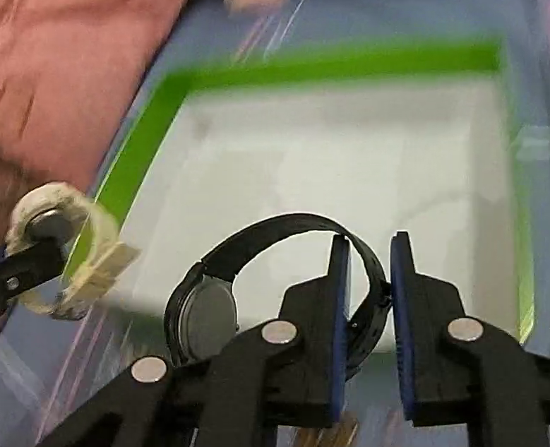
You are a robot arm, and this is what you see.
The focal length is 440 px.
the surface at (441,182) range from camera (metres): 0.290
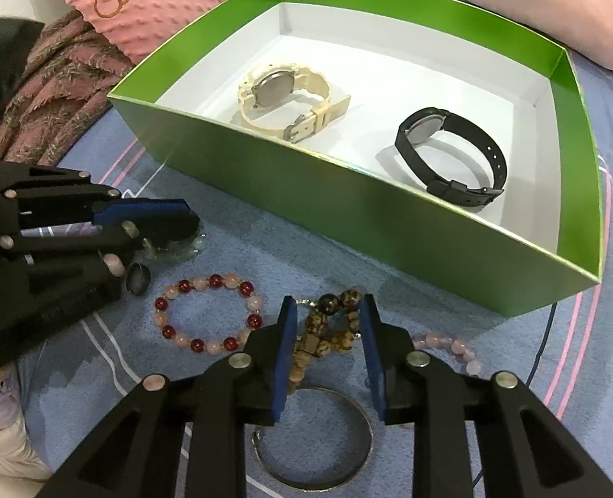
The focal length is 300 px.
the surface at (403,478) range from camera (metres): 0.112
